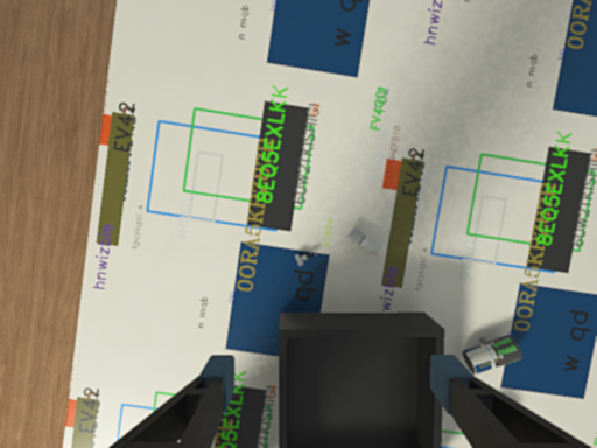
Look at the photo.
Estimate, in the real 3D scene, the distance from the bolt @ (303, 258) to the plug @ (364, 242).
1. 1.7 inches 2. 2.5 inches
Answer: 2
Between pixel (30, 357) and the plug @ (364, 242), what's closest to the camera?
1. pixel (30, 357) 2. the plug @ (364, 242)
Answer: 2
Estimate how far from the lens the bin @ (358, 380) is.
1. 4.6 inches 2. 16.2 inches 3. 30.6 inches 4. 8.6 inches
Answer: 2
